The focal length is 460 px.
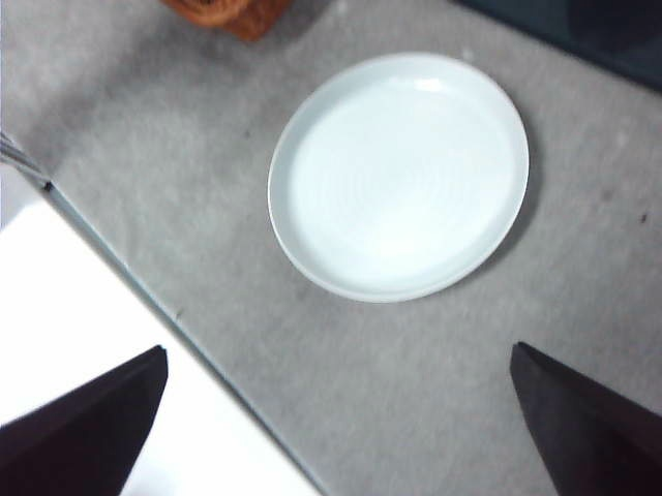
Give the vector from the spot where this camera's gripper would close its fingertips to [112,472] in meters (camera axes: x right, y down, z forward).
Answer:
(-0.049, 0.018, -0.024)

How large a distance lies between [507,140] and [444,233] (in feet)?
0.25

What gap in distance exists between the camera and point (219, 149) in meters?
0.41

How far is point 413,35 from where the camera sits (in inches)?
14.90

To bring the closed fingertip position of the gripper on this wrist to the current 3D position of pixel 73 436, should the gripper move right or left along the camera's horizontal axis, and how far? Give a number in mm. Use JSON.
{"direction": "left", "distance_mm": 50}

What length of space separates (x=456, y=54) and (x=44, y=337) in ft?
1.35

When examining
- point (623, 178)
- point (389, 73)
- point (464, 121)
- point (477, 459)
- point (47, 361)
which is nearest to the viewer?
point (477, 459)

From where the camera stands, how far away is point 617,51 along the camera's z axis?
31.7 centimetres

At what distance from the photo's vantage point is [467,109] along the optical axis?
338 millimetres

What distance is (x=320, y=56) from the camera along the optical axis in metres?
0.40

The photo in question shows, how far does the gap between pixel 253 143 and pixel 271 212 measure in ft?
0.27

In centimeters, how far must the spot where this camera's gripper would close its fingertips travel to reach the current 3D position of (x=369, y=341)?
19.7

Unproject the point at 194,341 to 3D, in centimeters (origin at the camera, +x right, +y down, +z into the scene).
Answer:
(-11.1, 7.3, 35.9)

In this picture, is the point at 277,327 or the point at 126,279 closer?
the point at 277,327

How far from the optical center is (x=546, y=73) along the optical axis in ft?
1.09

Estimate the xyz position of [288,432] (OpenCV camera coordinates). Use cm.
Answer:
(-3.4, 12.5, 31.5)

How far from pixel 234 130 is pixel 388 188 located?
0.15 meters

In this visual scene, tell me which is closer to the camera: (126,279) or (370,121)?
(370,121)

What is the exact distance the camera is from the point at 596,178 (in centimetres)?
30.2

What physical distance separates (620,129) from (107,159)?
16.82 inches

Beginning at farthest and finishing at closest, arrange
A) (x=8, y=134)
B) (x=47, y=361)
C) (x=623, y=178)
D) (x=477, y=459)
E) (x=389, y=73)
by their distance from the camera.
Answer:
(x=8, y=134)
(x=47, y=361)
(x=389, y=73)
(x=623, y=178)
(x=477, y=459)

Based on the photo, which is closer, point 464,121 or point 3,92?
point 464,121

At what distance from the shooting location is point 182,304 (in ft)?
1.22

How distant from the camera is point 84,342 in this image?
1.272ft

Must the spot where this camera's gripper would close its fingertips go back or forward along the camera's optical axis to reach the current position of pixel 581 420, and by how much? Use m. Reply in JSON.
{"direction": "back", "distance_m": 0.032}

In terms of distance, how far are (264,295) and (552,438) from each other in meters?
0.27

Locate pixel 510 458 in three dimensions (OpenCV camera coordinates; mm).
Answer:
(99, 123, 271)
